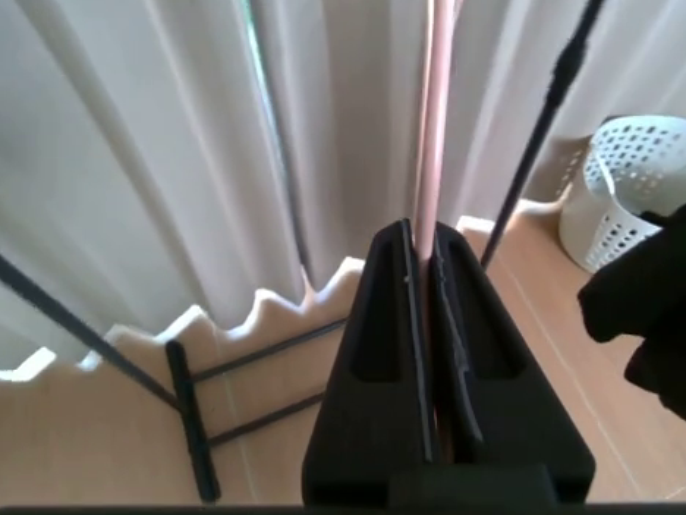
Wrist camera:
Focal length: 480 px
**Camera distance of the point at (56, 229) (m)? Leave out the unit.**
0.867

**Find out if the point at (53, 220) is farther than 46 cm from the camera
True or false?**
True.

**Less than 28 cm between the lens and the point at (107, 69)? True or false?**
False.

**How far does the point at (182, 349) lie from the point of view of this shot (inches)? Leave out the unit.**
50.0

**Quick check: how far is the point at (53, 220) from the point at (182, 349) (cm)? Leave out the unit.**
52.5

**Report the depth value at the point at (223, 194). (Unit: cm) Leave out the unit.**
97.7

